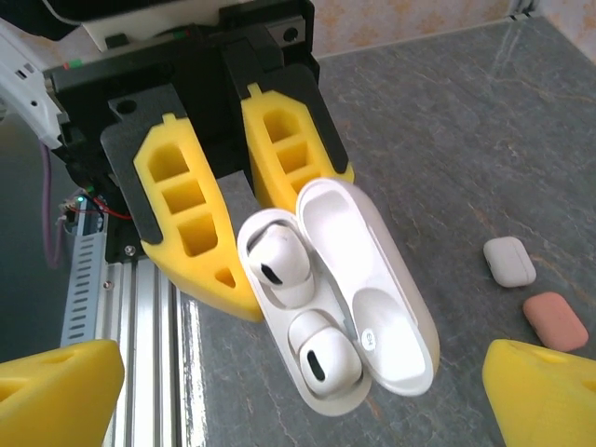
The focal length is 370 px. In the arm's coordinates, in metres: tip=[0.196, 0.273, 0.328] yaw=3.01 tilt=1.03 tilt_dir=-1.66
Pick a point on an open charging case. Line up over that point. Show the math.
Open charging case: at (377, 270)
Where the gripper would land: (303, 358)
Offset right in the picture ≈ 0.020 m
Offset up in the picture ≈ 0.018 m
Picture right, in the arm's axes = (cos(yaw), sin(yaw)) = (cos(3.01), sin(3.01)) = (-0.991, 0.131)
Picture up, in the arm's axes = (-sin(yaw), cos(yaw)) = (-0.131, -0.991)
Move = offset right × picture right + offset up × picture up = 0.020 × (-0.991, 0.131) + 0.018 × (-0.131, -0.991) = (-0.022, -0.015) m
New position = tip + move = (0.196, 0.273) + (-0.022, -0.015) = (0.174, 0.258) m
Distance to move = √((-0.022)² + (-0.015)²) = 0.027 m
Lined up before moving (within 0.02 m)? 0.027 ≥ 0.02, so no
